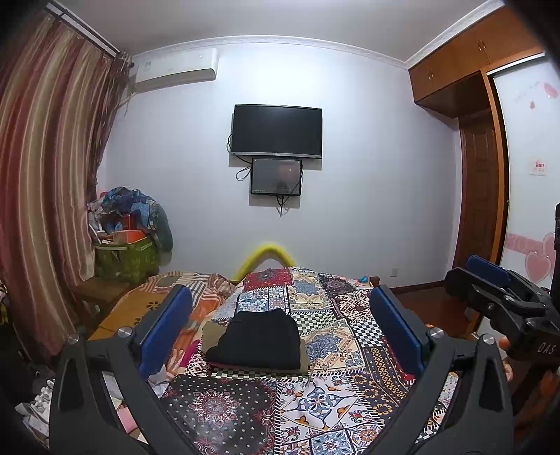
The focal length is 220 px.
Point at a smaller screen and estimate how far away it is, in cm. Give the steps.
Position in the image: (276, 176)
Opposite edges: (249, 177), (301, 179)
Apparent size = sqrt((301 - 249)**2 + (179 - 177)**2) = 52 px
Physical size ~ 40.6 cm
Distance from the camera = focal length * physical size / apparent size = 220 * 40.6 / 52 = 171.8 cm
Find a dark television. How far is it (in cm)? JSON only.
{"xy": [277, 131], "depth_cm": 159.0}
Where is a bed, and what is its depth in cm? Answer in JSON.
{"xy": [350, 395], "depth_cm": 35.6}
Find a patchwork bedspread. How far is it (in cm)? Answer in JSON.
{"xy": [325, 395], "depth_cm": 36.7}
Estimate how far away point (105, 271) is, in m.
1.25
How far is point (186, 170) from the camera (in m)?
1.66
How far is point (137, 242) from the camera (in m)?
1.37
